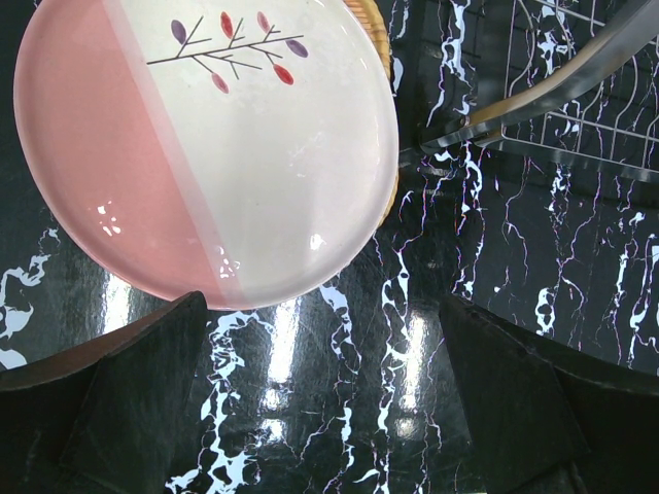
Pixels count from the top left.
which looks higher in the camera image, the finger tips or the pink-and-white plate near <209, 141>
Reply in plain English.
In the camera image, the pink-and-white plate near <209, 141> appears higher than the finger tips.
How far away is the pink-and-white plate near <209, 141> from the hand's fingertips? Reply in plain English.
approx 13.9 centimetres
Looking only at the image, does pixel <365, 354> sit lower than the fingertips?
yes
